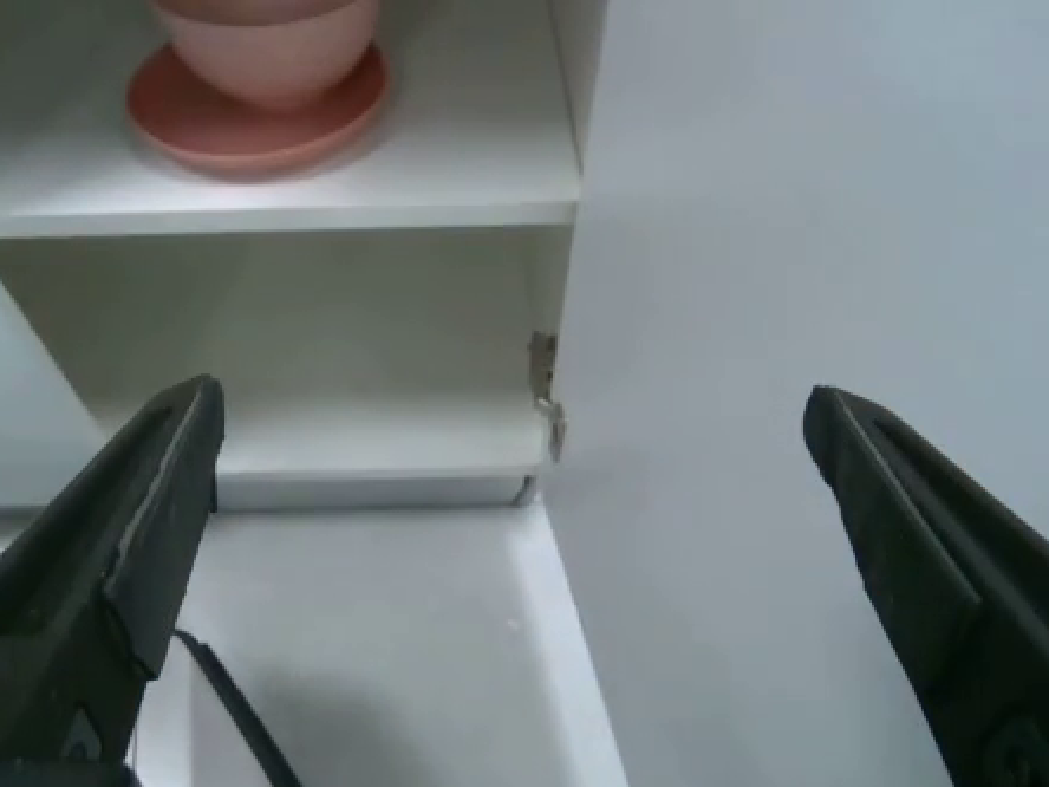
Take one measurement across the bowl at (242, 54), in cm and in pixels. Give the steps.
True size: about 11.6 cm
Edges: (178, 54), (362, 54)
Size in the image = 362 - 178 = 184 px
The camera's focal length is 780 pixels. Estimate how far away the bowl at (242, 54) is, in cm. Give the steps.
Distance from the camera = focal length * true size / size in the image = 780 * 11.6 / 184 = 49.2 cm
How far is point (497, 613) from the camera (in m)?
0.758
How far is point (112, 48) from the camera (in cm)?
56.9
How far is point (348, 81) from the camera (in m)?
0.522
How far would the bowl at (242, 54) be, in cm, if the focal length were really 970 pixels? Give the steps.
Distance from the camera = focal length * true size / size in the image = 970 * 11.6 / 184 = 61.2 cm
